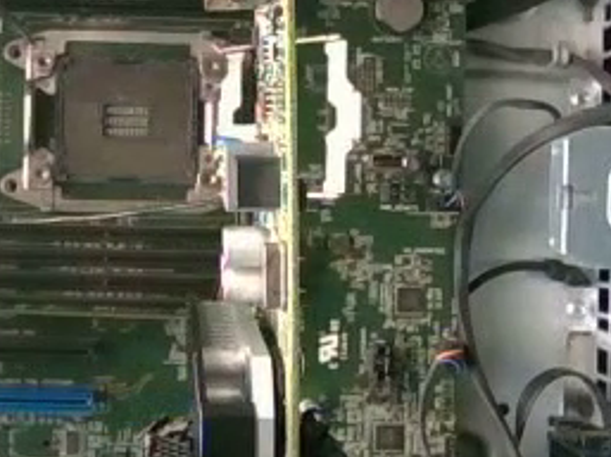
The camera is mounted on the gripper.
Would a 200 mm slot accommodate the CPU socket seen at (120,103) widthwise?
Yes.

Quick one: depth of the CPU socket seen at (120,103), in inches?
About 15.4 in.

